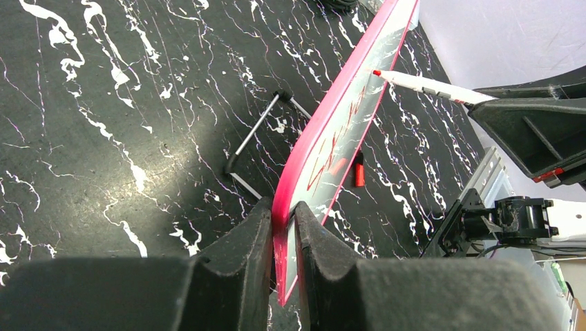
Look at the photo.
Give the straight-line distance between the white marker and the tool tip. 15.9 cm
